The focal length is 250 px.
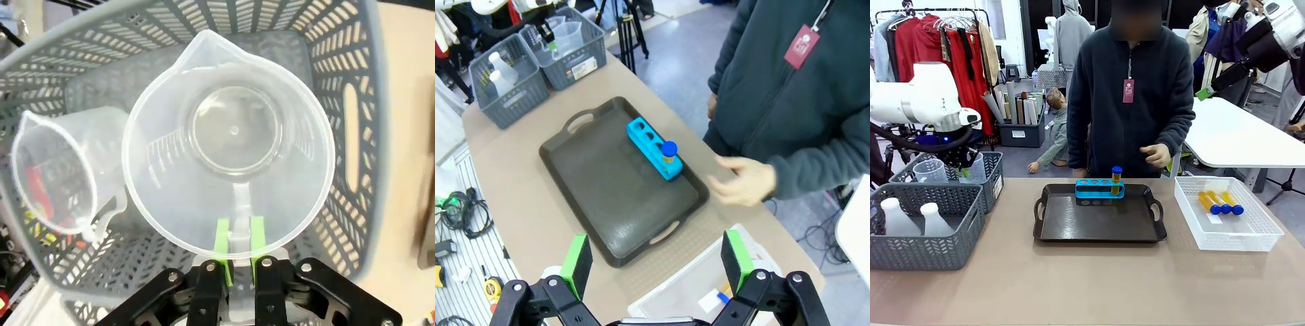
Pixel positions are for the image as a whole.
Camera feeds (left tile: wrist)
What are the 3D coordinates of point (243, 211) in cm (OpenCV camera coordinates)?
(1.5, 2.9, 16.0)

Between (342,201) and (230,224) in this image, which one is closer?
(230,224)

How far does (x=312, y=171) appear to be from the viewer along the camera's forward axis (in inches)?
4.76

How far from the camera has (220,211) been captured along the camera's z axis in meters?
0.161

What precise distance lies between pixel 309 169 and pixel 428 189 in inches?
10.81

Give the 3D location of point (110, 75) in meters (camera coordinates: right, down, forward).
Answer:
(-0.118, -0.099, 0.238)

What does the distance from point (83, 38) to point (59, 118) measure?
0.207ft

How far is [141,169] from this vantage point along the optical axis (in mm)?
116

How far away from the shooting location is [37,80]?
183 mm

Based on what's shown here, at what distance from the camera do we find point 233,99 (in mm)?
198

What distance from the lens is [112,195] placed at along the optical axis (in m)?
0.206

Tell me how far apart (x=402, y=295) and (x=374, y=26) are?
46.4 cm

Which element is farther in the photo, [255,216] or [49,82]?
[49,82]

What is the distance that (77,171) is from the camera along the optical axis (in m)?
0.227

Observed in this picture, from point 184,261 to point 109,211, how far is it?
0.097m

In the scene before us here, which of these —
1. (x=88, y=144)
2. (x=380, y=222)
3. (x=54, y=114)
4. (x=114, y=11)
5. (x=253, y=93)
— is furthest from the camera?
(x=54, y=114)

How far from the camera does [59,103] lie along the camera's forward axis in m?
0.244
